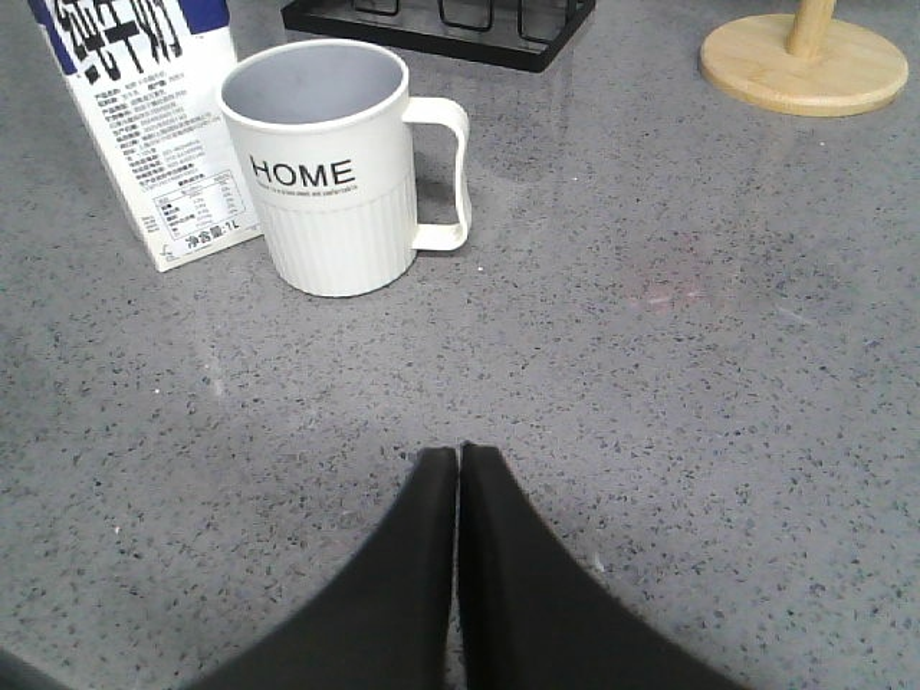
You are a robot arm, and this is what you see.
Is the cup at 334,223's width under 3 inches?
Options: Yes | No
No
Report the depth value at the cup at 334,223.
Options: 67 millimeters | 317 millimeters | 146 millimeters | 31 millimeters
317 millimeters
